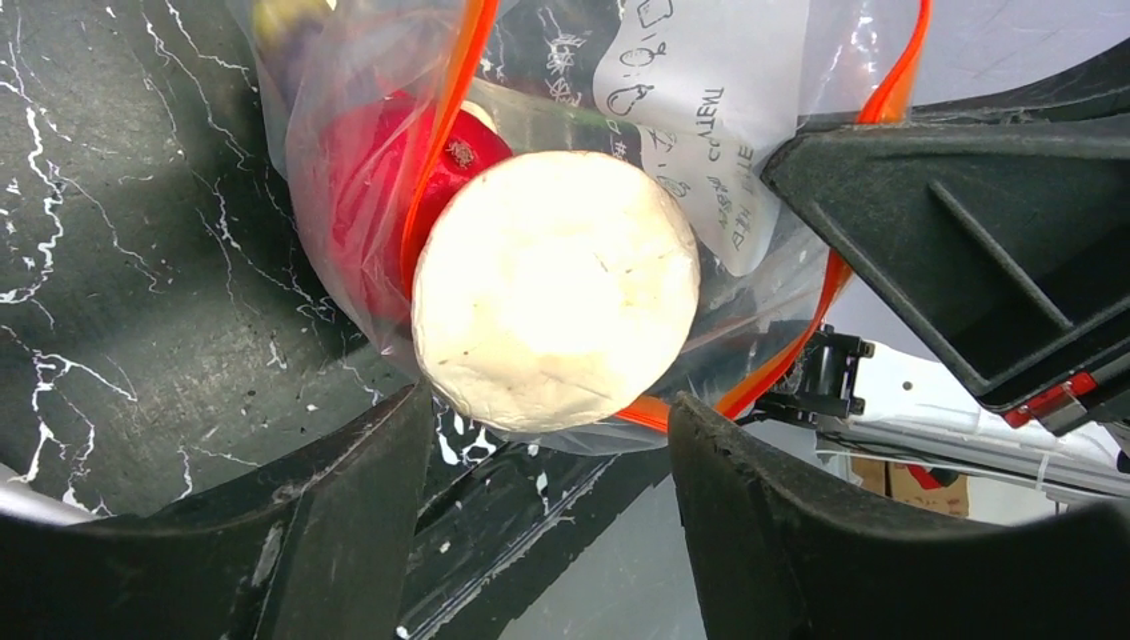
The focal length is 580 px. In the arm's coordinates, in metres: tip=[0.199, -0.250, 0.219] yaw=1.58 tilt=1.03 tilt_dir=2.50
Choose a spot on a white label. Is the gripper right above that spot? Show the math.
White label: at (706, 107)
Where the gripper would land: (547, 398)
Gap right in the picture ≈ 0.018 m
Gap up in the picture ≈ 0.070 m
Picture right, in the arm's axes = (cos(yaw), sin(yaw)) = (cos(1.58), sin(1.58)) = (-0.009, 1.000)
Picture up, in the arm's axes = (-sin(yaw), cos(yaw)) = (-1.000, -0.009)
Move = gap right · picture right + gap up · picture up = 0.018 · (-0.009, 1.000) + 0.070 · (-1.000, -0.009) = (-0.070, 0.017) m
New position = tip + move = (0.199, -0.250) + (-0.070, 0.017) = (0.129, -0.233) m
Length of the move = √((-0.070)² + 0.017²) = 0.072 m
Lined up (within 0.02 m)? 0.072 ≥ 0.02, so no
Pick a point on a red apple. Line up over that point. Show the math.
Red apple: at (367, 200)
Where the gripper would land: (547, 398)
Gap right in the picture ≈ -0.030 m
Gap up in the picture ≈ 0.050 m
Picture right, in the arm's axes = (cos(yaw), sin(yaw)) = (cos(1.58), sin(1.58)) = (-0.009, 1.000)
Picture up, in the arm's axes = (-sin(yaw), cos(yaw)) = (-1.000, -0.009)
Move = gap right · picture right + gap up · picture up = -0.030 · (-0.009, 1.000) + 0.050 · (-1.000, -0.009) = (-0.050, -0.030) m
New position = tip + move = (0.199, -0.250) + (-0.050, -0.030) = (0.149, -0.280) m
Length of the move = √((-0.050)² + (-0.030)²) = 0.058 m
Lined up before moving (within 0.02 m)? 0.058 ≥ 0.02, so no
